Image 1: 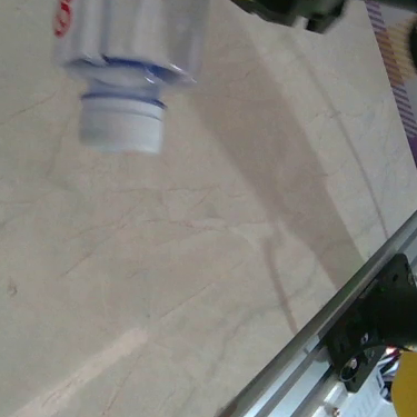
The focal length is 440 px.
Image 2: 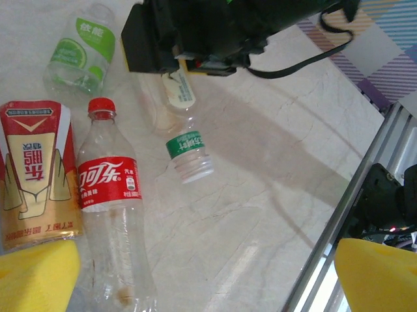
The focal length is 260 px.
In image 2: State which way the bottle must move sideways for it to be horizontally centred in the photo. Right.
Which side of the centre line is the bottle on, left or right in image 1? Left.
